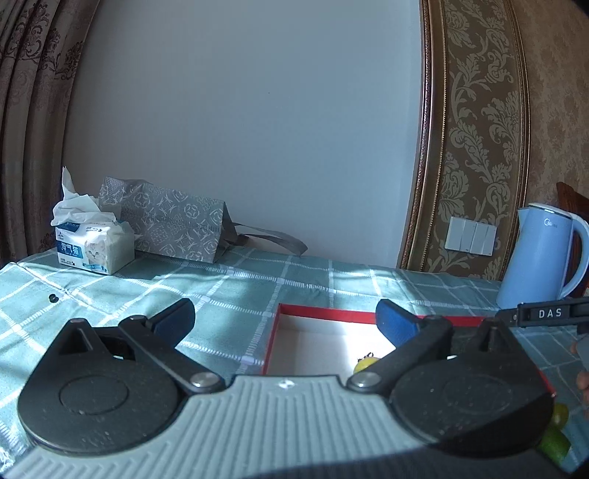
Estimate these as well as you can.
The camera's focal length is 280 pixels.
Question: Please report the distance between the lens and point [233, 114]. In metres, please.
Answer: Close to 0.729 m.

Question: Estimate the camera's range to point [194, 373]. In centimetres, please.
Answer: 6.2 cm, roughly.

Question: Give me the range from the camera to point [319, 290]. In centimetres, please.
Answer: Approximately 45.5 cm.

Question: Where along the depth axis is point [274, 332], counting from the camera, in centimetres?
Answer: The depth is 27.7 cm.

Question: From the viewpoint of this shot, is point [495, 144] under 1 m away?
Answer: yes

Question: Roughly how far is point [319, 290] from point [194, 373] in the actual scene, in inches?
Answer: Roughly 16.0 in in a straight line.

